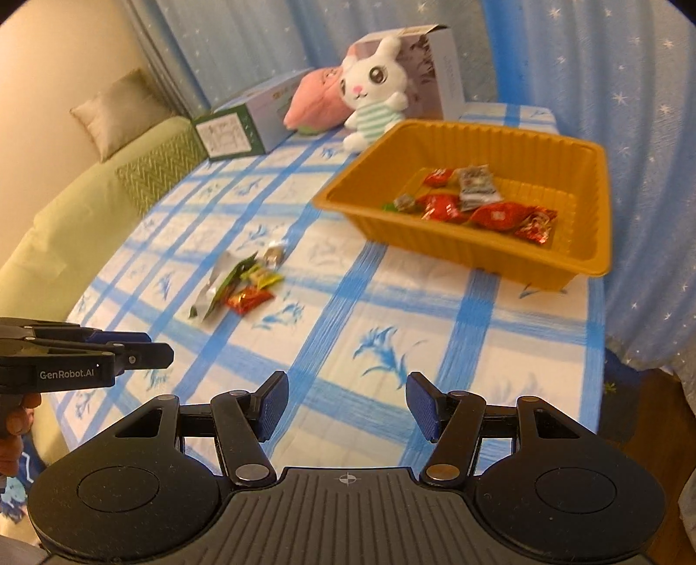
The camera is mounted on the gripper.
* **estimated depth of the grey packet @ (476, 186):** 0.322 metres.
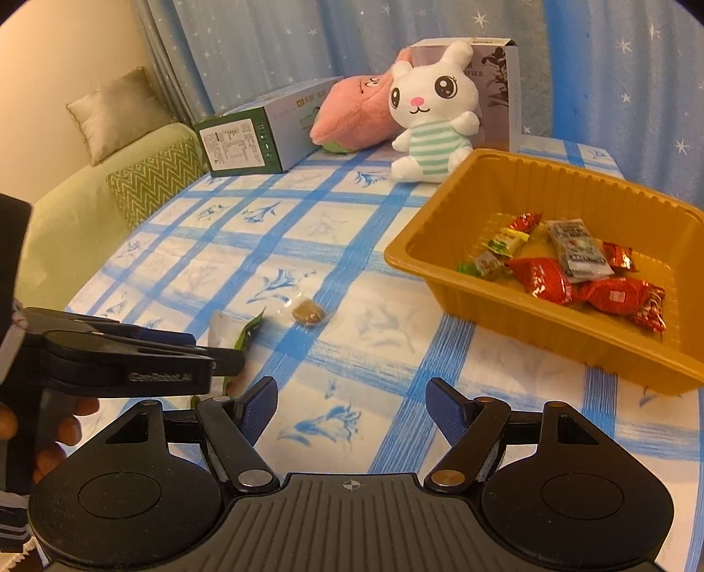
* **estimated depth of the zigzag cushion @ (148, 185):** 1.060 metres.
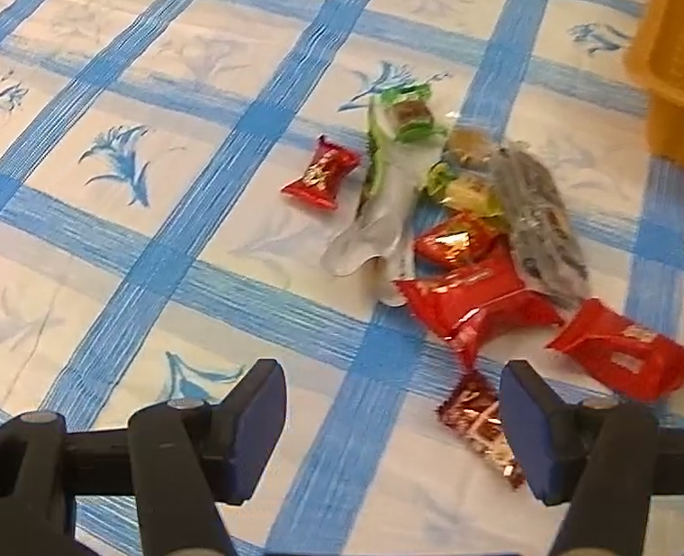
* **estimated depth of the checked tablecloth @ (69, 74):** 0.405 metres.
